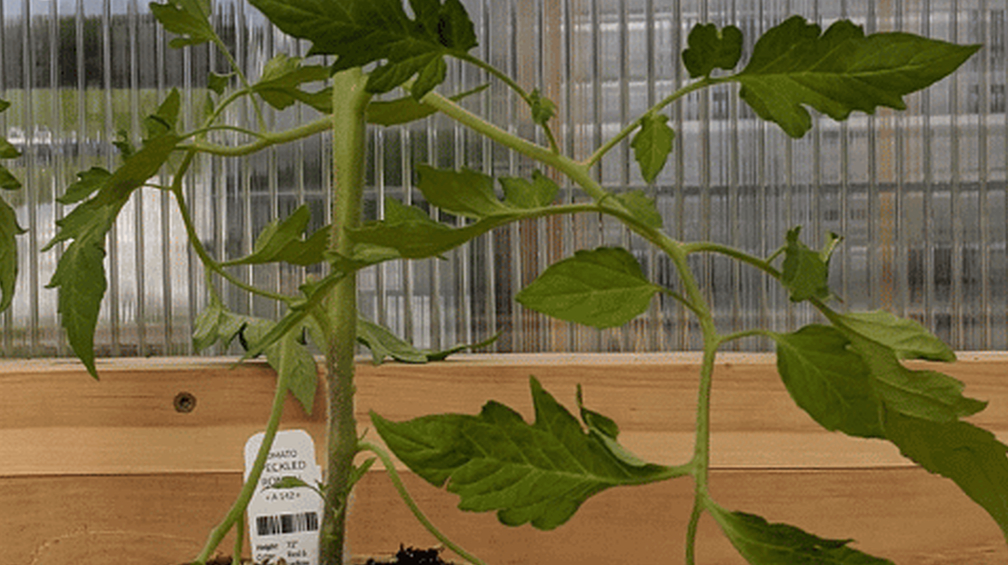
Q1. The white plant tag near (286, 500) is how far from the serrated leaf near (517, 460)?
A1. 15.4 centimetres

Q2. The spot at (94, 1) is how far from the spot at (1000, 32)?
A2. 35.5 centimetres

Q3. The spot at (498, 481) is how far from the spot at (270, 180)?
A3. 29.2 centimetres

